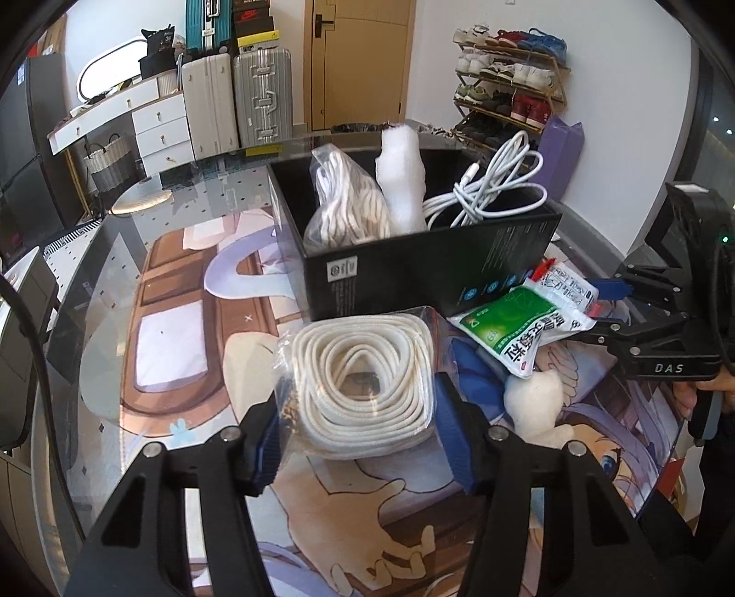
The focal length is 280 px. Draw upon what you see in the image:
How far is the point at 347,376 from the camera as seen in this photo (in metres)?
0.11

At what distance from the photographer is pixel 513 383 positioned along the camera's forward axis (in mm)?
136

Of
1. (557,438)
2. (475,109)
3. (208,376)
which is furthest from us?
(475,109)

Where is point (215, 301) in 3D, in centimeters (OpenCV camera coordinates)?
(-10.7, -0.2, 18.1)

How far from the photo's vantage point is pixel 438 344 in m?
0.14

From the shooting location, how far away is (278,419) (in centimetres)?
8.8

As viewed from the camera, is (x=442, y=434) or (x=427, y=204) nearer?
(x=442, y=434)

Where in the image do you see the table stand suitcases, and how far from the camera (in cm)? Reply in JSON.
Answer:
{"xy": [262, 96], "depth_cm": 124.3}

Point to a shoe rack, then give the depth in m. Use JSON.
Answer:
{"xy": [510, 87], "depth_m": 1.077}

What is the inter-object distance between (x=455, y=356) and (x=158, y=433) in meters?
0.18

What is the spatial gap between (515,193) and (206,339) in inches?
9.53

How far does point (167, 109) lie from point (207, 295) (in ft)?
5.72

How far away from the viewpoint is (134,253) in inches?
8.99

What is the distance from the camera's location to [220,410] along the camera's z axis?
131mm

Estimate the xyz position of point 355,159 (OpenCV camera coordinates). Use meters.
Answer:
(-0.008, -0.109, 0.191)

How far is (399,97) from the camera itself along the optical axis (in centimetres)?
204.2

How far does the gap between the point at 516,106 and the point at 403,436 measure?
1673mm

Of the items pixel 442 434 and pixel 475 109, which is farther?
pixel 475 109

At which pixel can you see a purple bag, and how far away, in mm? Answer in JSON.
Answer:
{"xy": [560, 151], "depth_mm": 958}

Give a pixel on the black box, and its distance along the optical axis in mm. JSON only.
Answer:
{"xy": [431, 271], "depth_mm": 139}

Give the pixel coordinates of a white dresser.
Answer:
(156, 119)

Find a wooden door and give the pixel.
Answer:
[358,59]

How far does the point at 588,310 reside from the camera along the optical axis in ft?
0.56
